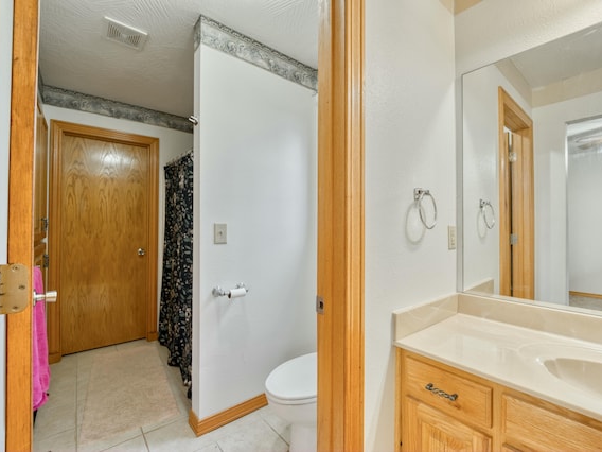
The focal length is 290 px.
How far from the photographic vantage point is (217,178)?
1.75m

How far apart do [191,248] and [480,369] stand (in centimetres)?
190

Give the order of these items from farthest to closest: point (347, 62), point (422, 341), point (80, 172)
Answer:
point (80, 172) → point (422, 341) → point (347, 62)

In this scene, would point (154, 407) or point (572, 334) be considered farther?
point (154, 407)

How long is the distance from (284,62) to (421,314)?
1909mm

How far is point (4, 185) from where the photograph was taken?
51 centimetres

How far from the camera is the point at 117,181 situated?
2.90 meters

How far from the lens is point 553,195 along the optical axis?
1.27m

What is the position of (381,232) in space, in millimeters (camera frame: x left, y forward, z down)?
(-278, 1035, 24)

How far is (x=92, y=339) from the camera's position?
9.17 ft

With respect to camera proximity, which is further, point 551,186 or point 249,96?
point 249,96

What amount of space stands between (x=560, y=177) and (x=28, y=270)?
1.76m

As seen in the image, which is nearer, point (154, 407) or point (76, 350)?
point (154, 407)

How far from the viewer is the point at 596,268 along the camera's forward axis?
117 cm

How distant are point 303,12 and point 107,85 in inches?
73.4

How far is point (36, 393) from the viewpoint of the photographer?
3.99 ft

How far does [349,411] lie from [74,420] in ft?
6.24

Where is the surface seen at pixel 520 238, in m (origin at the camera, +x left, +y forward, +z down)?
(-1.01, 1.38, 0.06)

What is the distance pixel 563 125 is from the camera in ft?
4.07

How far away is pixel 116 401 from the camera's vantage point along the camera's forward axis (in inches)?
78.6

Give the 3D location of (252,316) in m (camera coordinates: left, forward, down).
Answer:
(0.32, 1.93, 0.60)

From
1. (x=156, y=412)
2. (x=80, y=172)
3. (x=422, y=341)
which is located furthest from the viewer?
(x=80, y=172)

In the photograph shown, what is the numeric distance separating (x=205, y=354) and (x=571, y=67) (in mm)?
2206
